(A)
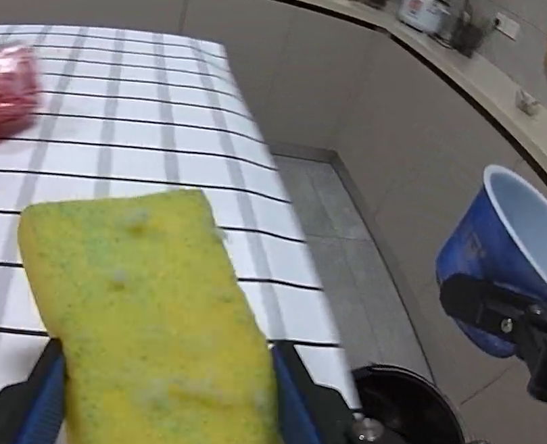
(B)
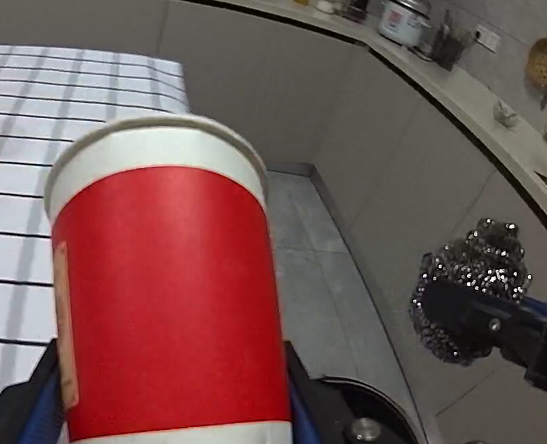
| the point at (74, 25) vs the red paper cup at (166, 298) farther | the point at (74, 25) |
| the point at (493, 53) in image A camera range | 1721mm |
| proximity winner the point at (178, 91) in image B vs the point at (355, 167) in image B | the point at (178, 91) in image B |
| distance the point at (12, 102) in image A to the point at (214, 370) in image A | 234mm |
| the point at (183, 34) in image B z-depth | 1485mm |
